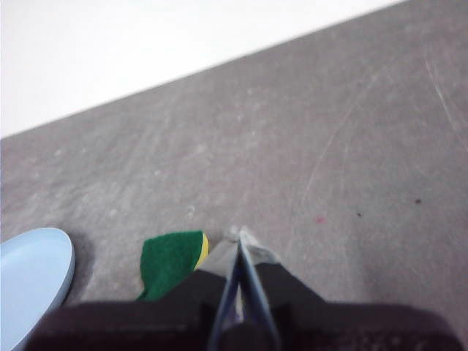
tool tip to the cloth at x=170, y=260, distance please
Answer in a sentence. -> Distance from the claw tips to the cloth at x=170, y=260 is estimated at 19.9cm.
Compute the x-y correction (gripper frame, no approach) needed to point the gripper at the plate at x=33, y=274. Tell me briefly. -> Move the gripper 25.6cm to the left and 19.2cm down.
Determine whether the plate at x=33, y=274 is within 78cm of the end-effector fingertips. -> Yes
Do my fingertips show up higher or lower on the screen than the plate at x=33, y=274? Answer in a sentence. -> The fingertips are higher in the picture.
